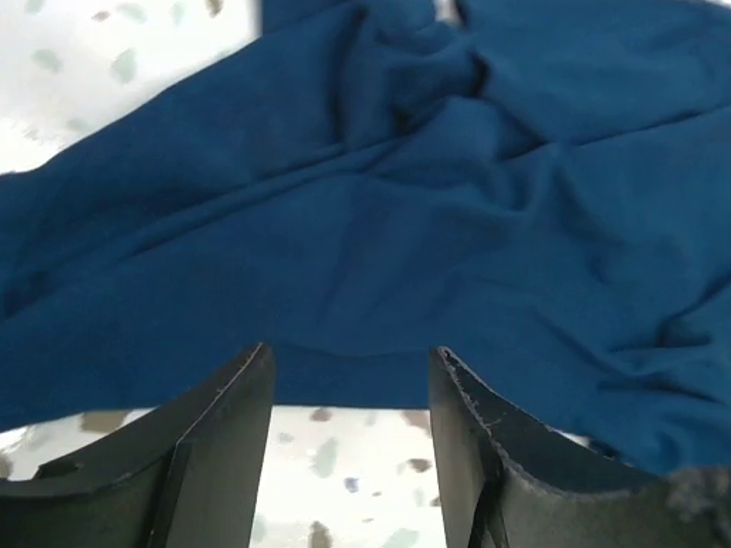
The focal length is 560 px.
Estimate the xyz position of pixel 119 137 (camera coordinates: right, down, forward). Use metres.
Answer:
(-0.107, -0.060, 0.242)

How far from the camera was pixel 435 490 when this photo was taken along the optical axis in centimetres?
31.2

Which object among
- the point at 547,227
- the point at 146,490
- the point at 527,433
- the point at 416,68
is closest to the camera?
the point at 146,490

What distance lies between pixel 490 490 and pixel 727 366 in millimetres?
372

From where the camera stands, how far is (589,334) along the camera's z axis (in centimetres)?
34.5

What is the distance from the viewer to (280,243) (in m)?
0.268

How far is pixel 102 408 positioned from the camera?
0.799 ft

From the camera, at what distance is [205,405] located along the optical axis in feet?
0.332

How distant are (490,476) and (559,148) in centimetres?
27.0

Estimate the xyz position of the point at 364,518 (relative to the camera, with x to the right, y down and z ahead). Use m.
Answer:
(-0.001, 0.130, 0.295)

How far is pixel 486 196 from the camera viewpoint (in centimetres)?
28.8

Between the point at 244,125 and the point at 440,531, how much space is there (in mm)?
245

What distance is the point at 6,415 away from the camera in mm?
226

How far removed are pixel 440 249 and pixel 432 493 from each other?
0.138 m

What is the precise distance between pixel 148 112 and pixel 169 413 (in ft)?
0.621

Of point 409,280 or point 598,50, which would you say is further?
point 598,50

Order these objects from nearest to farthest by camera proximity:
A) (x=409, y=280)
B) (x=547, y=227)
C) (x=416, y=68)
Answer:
(x=416, y=68) < (x=409, y=280) < (x=547, y=227)

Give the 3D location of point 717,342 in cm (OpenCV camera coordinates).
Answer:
(24.6, 4.8, 37.7)

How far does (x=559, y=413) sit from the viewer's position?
336 mm

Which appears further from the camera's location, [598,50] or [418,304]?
[598,50]

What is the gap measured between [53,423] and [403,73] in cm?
22.4

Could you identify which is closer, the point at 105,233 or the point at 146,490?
the point at 146,490

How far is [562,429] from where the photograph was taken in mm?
336
